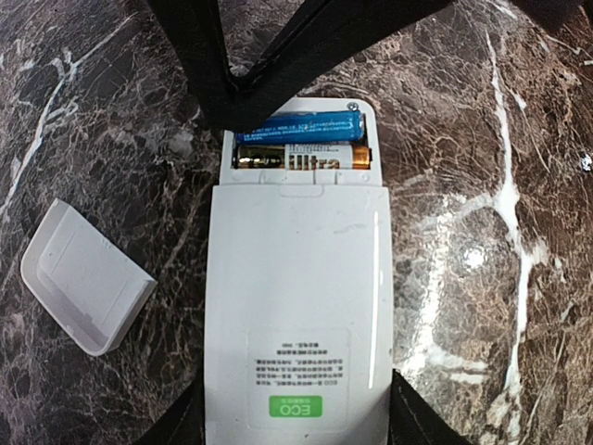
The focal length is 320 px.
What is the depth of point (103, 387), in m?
0.10
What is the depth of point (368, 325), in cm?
8.2
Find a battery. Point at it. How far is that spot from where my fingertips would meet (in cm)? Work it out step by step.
Where the fingertips would meet: pixel (296, 392), depth ≈ 9.2 cm
Battery: pixel (291, 157), depth ≈ 9.8 cm
Ahead = object depth - fingertip depth = 9.8 - 9.2 = 0.6 cm
Right of the fingertips ≈ -0.2 cm
Down from the fingertips ≈ -7.5 cm
Distance = √(ahead² + right² + down²) = √(0.6² + (-0.2)² + (-7.5)²) = 7.5 cm
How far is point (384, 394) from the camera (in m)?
0.08
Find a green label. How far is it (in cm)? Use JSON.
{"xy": [283, 405], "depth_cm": 7.8}
